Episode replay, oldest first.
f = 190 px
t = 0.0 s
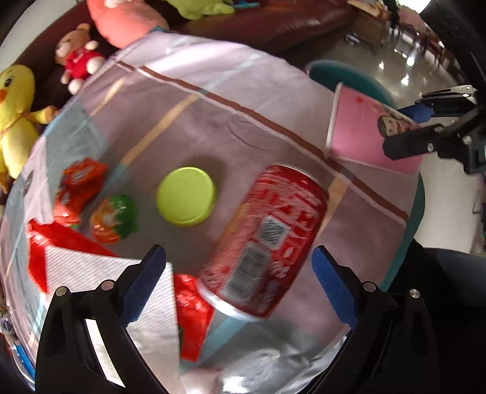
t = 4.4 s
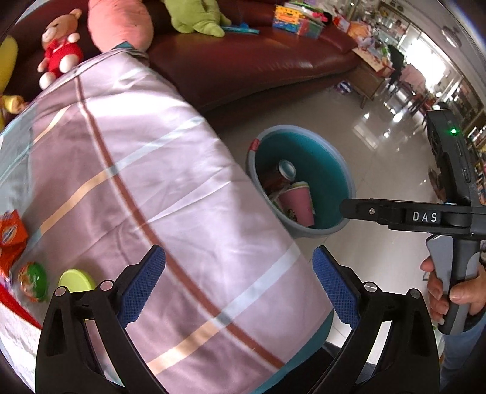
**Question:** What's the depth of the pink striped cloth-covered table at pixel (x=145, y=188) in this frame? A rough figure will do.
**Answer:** Approx. 7 in

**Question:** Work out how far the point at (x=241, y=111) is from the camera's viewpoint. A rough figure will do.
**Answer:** Approx. 27 in

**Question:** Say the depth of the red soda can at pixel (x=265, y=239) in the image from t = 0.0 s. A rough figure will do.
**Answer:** Approx. 4 in

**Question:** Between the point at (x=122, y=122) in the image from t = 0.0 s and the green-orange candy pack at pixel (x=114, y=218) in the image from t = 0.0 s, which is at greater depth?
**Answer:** The point at (x=122, y=122) in the image from t = 0.0 s

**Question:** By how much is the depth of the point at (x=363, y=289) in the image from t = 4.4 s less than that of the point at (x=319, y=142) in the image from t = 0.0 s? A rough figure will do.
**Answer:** 4 in

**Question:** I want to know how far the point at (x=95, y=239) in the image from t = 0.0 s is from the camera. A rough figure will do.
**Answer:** Approx. 6 in

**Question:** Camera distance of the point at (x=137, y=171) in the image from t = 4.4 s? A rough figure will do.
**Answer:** Approx. 8 in

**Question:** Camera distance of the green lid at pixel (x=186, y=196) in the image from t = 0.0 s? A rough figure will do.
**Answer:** Approx. 6 in

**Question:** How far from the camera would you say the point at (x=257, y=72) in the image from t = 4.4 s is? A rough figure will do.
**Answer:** Approx. 21 in

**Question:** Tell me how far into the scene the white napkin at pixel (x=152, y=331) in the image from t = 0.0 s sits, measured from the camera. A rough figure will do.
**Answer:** Approx. 4 in

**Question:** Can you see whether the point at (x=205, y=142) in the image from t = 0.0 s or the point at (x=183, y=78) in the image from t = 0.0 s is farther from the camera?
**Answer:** The point at (x=183, y=78) in the image from t = 0.0 s

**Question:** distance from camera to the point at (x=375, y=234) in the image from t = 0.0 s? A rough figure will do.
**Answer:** Approx. 5 in

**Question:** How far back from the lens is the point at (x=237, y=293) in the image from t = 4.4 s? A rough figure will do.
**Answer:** Approx. 6 in

